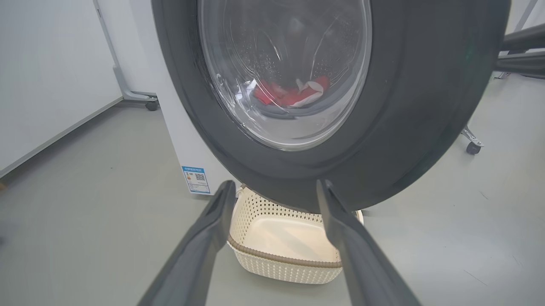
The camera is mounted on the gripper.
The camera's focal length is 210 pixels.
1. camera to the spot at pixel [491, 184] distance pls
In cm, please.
Roughly 67.1 cm.
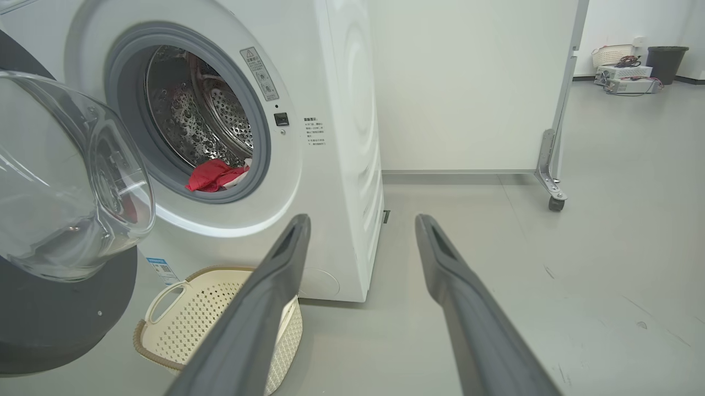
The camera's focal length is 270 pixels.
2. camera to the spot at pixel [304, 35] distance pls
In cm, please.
Roughly 31.8 cm.
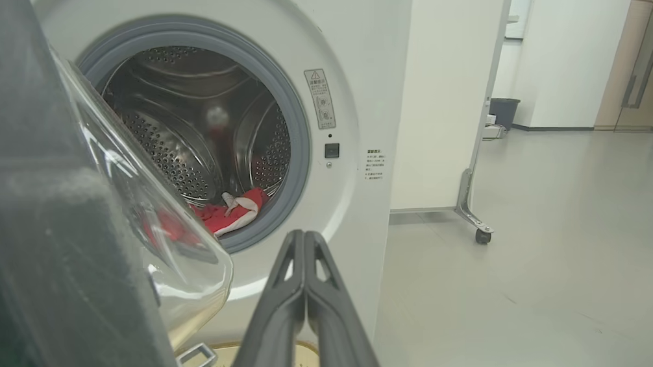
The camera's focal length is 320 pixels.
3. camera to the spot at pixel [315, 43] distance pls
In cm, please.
Roughly 35.6 cm.
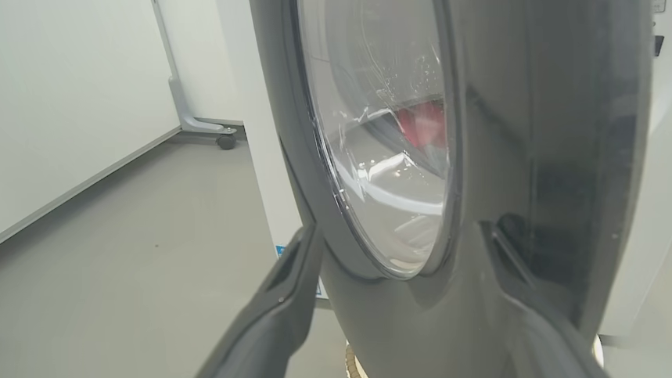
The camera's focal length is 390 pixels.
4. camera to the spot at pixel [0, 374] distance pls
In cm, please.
Roughly 59.5 cm.
